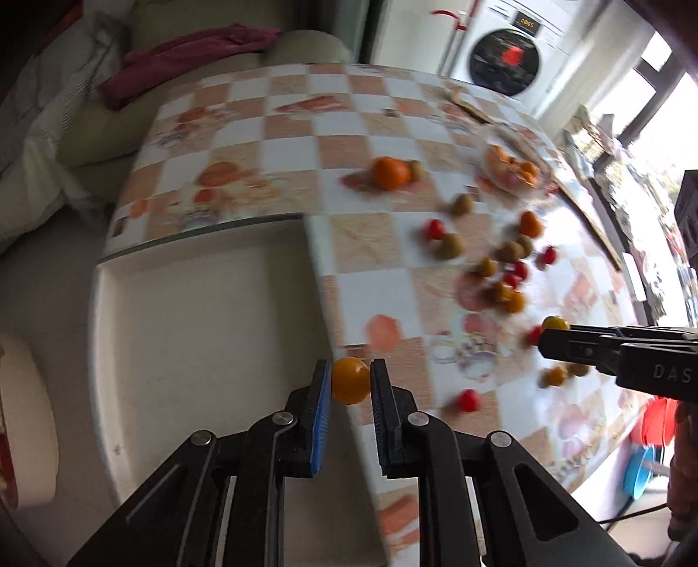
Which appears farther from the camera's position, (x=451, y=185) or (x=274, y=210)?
(x=451, y=185)

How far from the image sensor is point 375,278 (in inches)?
9.22

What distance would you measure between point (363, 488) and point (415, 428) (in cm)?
14.9

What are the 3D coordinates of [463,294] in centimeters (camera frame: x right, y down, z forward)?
(10.7, -0.3, 24.2)

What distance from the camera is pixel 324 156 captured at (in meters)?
0.276

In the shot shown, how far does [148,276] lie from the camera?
20.0 centimetres

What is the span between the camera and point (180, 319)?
193 mm

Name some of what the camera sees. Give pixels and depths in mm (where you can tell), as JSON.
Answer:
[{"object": "white tray", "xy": [196, 314], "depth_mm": 197}, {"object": "washing machine", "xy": [508, 57]}, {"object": "table", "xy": [288, 131], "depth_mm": 286}, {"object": "small orange-yellow tomato", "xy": [350, 380], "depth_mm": 114}]

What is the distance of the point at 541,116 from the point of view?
116.2 centimetres

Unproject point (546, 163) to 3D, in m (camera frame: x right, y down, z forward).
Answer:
(0.290, -0.200, 0.285)

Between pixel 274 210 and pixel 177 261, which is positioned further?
pixel 274 210

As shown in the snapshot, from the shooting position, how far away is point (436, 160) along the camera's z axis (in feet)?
0.990

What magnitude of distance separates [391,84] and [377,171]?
0.270m

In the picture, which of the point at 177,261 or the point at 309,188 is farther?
the point at 309,188

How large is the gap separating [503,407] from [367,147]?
12.65 inches

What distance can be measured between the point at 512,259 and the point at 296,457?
0.911ft

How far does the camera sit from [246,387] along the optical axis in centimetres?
18.5

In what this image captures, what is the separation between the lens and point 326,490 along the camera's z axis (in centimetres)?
16.6
